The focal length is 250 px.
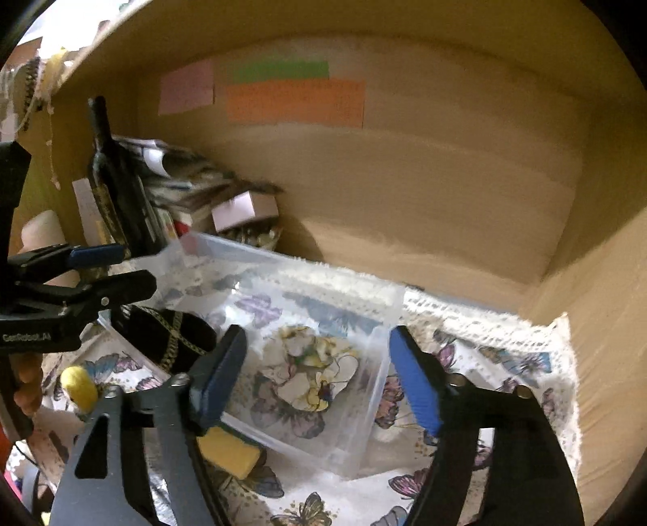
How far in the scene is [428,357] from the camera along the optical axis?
0.286 feet

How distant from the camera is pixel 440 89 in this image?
0.21m

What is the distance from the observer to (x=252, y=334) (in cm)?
25.4

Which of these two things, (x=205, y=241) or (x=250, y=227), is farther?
(x=250, y=227)

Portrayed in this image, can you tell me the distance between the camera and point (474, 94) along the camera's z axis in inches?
7.62

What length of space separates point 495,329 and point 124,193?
514 millimetres

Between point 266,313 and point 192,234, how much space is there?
0.438 feet

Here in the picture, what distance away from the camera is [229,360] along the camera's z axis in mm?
89

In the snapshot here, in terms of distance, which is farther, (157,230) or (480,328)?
(157,230)

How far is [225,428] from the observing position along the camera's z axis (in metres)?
0.14

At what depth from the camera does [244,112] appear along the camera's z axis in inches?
12.07

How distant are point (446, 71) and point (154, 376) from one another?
458 millimetres

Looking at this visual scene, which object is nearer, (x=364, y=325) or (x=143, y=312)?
(x=143, y=312)

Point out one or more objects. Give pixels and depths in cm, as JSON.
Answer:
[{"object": "butterfly-printed cloth", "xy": [485, 364], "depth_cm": 20.5}, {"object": "orange sheet", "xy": [295, 101], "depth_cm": 27.7}, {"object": "dark bottle", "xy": [117, 190], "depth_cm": 24.2}]

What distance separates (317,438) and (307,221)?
0.29 m

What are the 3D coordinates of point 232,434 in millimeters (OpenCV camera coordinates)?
(-58, 113, 135)

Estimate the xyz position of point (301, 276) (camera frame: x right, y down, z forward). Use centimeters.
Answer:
(-1.6, 0.8, 25.3)

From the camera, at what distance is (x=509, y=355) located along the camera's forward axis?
21.2cm
